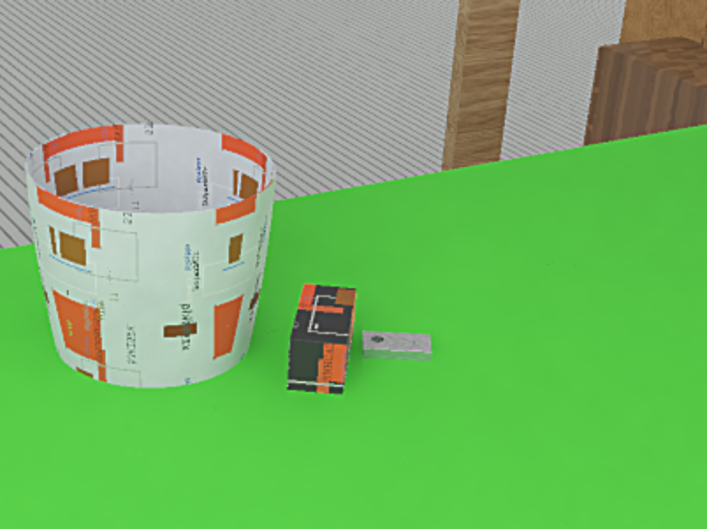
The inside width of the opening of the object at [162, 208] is 19 cm.
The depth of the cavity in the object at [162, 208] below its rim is 16 cm.
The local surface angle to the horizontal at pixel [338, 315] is 0°.
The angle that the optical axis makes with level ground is 26°.
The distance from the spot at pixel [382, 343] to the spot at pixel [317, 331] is 9 cm.
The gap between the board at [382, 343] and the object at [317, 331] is 1 cm.
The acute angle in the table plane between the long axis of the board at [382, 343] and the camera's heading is 88°.
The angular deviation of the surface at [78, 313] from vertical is 7°.
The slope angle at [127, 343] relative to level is 82°.
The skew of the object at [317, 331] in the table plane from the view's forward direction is 3°.
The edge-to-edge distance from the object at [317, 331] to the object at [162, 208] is 3 cm.
